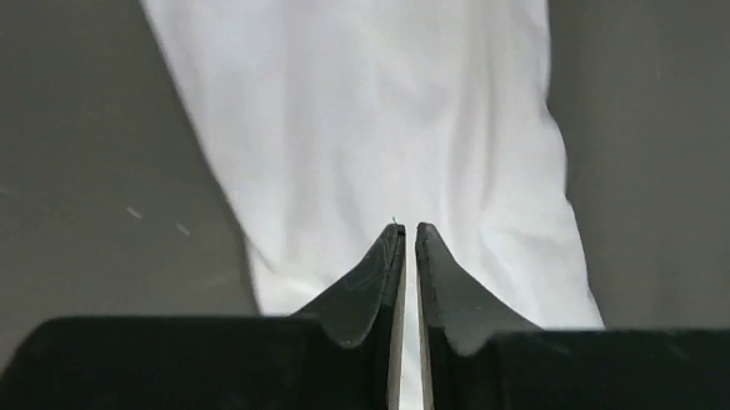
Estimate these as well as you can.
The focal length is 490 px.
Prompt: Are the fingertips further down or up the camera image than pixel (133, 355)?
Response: The fingertips are further up in the camera image.

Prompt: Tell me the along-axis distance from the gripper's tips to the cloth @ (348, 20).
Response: I'd say 4.5 in.

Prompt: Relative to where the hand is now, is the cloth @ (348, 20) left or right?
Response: Going by the photo, left.

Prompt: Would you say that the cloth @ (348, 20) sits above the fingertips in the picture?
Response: Yes.

